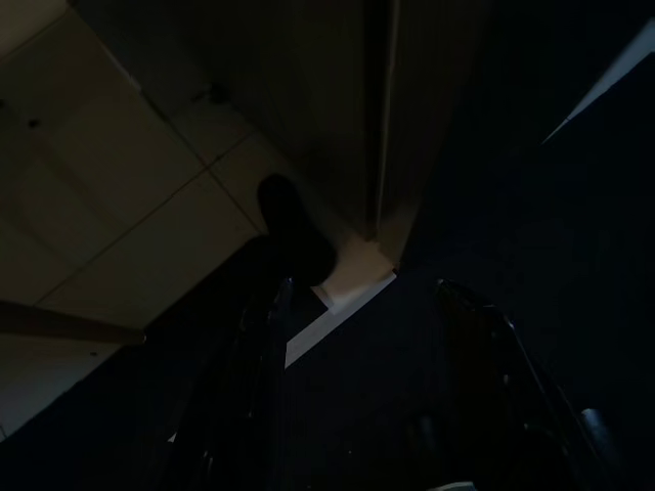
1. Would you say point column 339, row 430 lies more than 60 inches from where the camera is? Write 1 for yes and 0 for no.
0
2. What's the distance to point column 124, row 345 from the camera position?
30.2 inches
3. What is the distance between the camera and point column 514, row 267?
28.4 inches
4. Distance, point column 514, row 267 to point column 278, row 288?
27.9 inches
